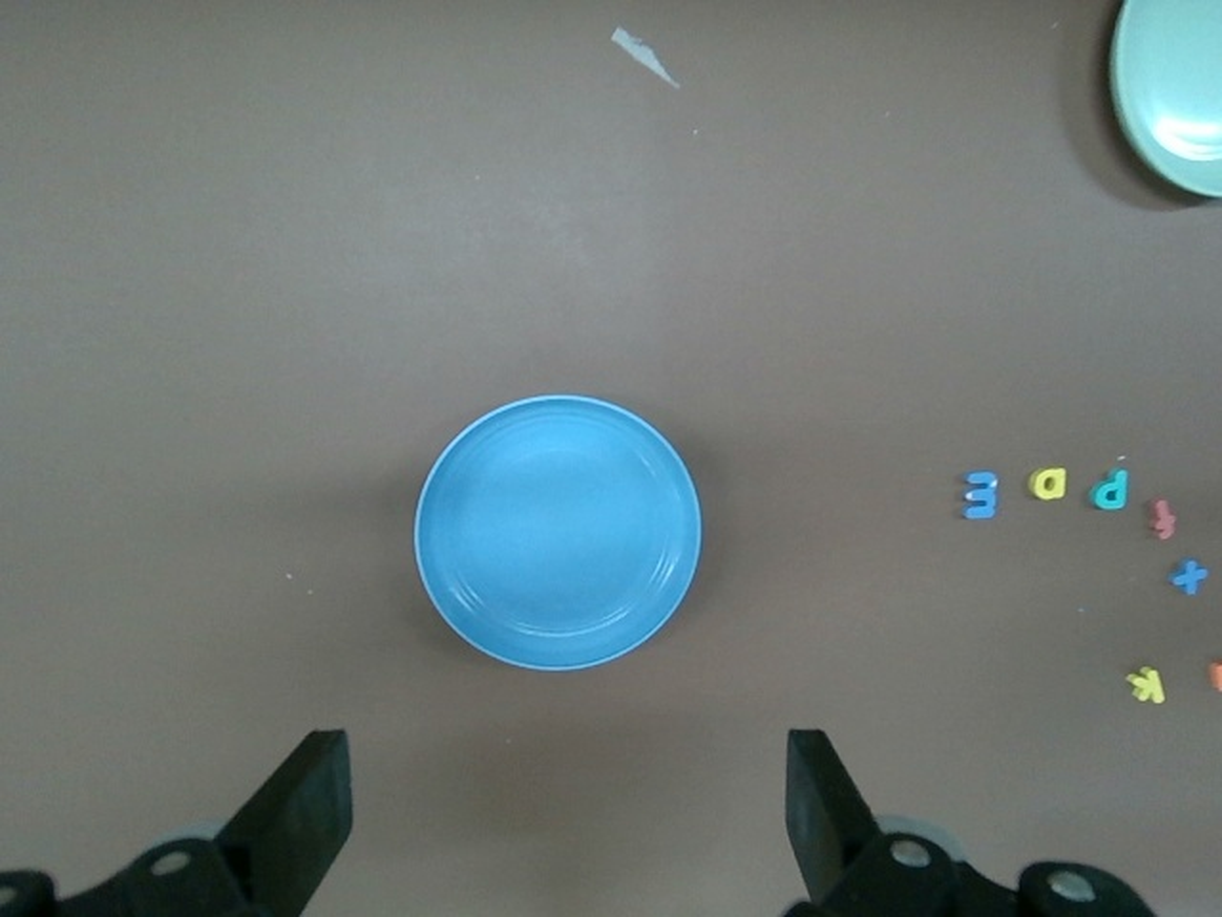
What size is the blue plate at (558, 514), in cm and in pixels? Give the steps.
Physical size ~ 19.6 cm
Opposite edges: (417, 533), (699, 533)
Size in the image = 699 - 417 = 282 px
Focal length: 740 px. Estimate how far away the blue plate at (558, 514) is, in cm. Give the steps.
Depth = focal length * physical size / size in the image = 740 * 19.6 / 282 = 51.4 cm
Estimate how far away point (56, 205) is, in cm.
46.1
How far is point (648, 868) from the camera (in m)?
0.59
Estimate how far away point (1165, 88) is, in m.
0.53
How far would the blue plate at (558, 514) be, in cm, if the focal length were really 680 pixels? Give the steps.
Depth = focal length * physical size / size in the image = 680 * 19.6 / 282 = 47.3 cm
